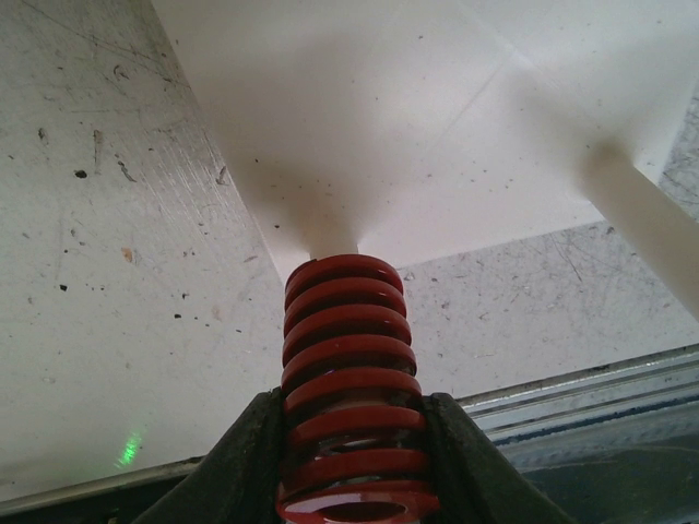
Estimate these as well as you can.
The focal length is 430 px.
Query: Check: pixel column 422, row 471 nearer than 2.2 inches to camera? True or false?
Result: False.
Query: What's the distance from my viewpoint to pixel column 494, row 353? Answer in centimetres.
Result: 21.3
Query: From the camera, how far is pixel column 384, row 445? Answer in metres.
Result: 0.074
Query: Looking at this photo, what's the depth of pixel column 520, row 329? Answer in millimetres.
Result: 201
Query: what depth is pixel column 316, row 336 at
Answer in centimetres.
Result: 8.8
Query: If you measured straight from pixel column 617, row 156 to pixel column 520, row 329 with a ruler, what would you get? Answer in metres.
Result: 0.104
